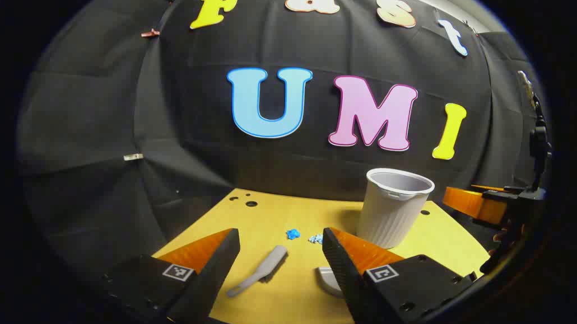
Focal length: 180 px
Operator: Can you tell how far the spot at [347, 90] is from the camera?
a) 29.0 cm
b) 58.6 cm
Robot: b)
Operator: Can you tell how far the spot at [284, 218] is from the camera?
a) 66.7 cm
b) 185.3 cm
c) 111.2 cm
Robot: a)
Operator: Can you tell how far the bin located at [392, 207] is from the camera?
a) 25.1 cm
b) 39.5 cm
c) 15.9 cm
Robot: b)
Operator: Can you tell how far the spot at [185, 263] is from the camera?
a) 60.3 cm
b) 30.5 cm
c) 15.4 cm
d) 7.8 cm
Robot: d)
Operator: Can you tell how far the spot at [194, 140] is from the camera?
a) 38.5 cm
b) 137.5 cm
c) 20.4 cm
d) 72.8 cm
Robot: d)
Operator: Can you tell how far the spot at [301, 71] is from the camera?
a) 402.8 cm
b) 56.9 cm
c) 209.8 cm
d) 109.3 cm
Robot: b)
